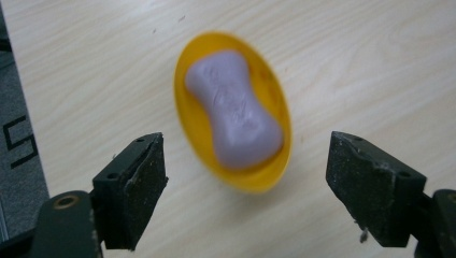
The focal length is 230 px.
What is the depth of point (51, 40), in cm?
26.0
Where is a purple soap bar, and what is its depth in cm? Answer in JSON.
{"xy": [233, 110], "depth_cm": 16.2}
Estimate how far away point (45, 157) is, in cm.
22.4
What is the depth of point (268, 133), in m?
0.16
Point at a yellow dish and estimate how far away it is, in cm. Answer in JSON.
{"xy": [185, 115], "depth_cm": 16.9}
